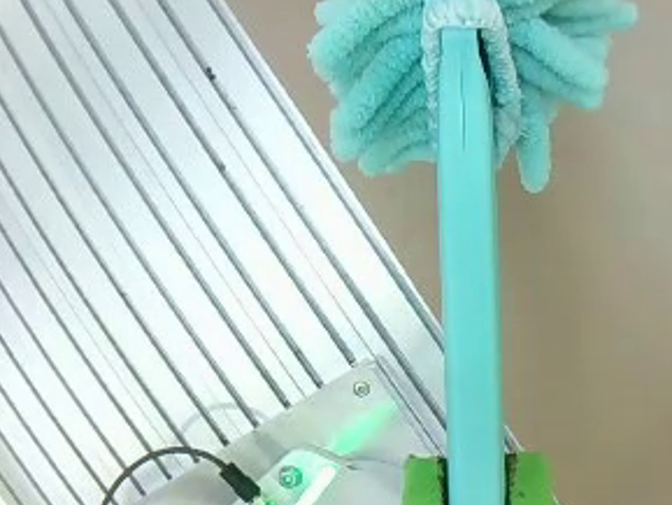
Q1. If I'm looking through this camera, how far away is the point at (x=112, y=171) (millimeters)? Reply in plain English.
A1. Looking through the camera, the point at (x=112, y=171) is about 587 mm away.

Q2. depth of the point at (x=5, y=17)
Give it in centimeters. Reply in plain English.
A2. The z-distance from the camera to the point at (x=5, y=17) is 58.7 cm.

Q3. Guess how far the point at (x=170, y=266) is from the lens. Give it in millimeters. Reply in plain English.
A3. The range from the camera to the point at (x=170, y=266) is 589 mm.

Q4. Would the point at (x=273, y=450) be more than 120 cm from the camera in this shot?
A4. no

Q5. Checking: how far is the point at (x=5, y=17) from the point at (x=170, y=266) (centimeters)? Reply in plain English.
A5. From the point at (x=5, y=17) to the point at (x=170, y=266) it is 23.0 cm.

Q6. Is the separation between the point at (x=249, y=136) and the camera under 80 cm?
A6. yes

